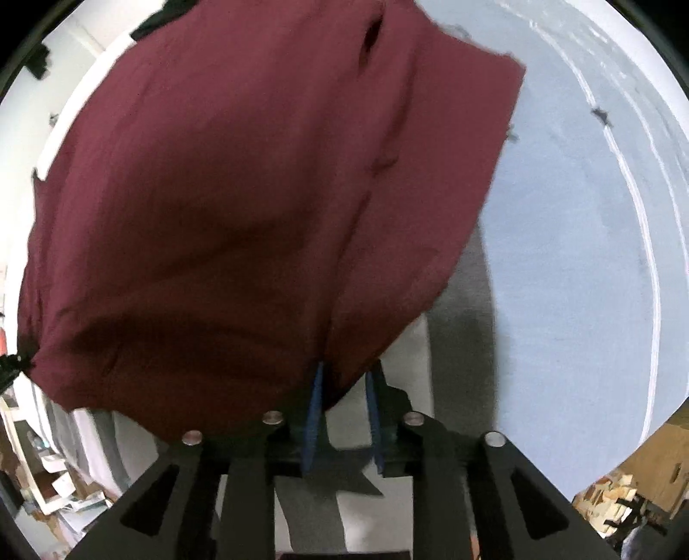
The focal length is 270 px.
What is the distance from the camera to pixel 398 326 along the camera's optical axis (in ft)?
0.376

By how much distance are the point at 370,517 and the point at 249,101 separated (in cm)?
25.4

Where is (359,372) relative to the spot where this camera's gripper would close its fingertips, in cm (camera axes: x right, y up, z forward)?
(0.6, 0.5, -1.5)

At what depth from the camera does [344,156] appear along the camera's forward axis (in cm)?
12.3

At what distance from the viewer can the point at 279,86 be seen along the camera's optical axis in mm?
123

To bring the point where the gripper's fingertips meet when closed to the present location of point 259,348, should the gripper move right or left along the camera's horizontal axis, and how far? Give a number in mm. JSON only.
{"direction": "left", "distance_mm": 42}

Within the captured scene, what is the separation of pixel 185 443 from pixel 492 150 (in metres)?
0.179

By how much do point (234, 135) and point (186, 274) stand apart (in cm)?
8.4

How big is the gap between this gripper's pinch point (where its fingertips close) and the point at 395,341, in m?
0.030

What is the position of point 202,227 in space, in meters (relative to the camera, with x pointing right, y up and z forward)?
(-0.075, 0.039, 0.125)

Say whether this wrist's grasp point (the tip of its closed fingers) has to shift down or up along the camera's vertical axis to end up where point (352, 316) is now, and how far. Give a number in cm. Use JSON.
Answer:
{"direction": "up", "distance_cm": 3.0}

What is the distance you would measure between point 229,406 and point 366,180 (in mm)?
133

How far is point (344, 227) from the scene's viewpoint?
0.123 meters

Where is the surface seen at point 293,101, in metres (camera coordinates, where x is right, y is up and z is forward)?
(-0.029, 0.117, 0.123)

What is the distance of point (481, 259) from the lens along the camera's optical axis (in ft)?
0.403

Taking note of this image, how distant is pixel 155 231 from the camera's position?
12.6 centimetres

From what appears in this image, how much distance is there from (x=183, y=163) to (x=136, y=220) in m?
0.047

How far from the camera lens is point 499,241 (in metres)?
0.122

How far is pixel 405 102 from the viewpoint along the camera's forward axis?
12.1cm

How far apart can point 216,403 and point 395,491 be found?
10.5cm

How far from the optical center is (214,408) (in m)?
0.120

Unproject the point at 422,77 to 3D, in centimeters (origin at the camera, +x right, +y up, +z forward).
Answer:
(4.9, 13.9, 11.8)
